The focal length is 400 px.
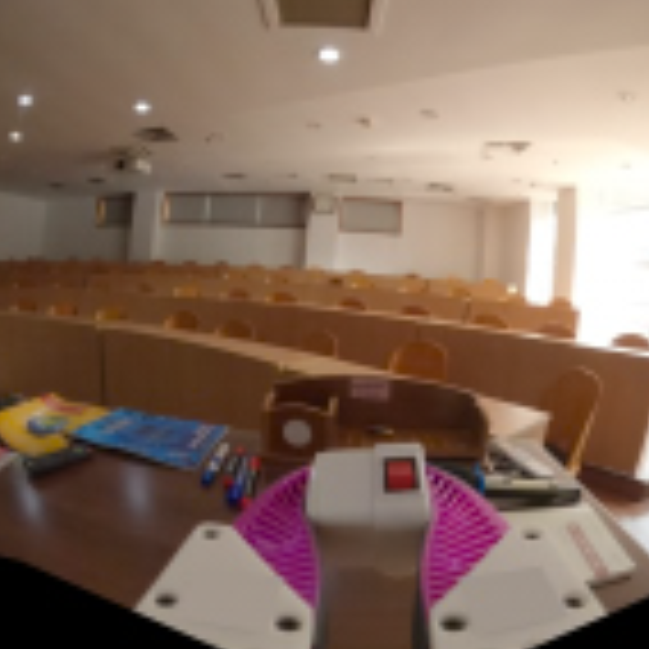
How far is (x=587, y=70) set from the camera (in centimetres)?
145.6

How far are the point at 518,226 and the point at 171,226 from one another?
6.57m

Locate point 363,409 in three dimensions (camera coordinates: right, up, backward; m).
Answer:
(0.073, -0.165, -0.765)

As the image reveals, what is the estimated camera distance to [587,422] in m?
1.66

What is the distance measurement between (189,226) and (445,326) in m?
6.05

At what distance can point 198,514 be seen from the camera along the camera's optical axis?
1.657 ft

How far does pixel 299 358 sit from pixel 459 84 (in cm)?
195.6

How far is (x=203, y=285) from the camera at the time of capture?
17.079 feet

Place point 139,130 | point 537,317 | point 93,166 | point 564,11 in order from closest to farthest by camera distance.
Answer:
point 564,11, point 139,130, point 537,317, point 93,166

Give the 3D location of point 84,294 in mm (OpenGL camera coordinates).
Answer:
(-3063, 346, -4376)

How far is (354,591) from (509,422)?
117.4 centimetres

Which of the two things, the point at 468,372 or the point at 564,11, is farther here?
the point at 468,372

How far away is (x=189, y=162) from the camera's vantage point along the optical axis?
15.353ft

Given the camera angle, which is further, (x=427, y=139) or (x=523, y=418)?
(x=427, y=139)

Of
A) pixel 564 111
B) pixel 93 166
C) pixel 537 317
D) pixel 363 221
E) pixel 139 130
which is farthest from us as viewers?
pixel 363 221

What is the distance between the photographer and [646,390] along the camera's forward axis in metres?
1.81

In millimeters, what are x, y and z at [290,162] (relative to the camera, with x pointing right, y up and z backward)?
(-469, 2014, -4711)

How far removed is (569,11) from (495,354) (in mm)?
2210

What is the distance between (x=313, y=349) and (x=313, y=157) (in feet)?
8.32

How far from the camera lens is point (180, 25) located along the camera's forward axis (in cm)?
145.8

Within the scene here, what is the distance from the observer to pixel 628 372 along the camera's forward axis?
1.92 m

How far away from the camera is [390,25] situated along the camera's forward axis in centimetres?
146.0

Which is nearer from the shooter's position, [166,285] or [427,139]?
[427,139]
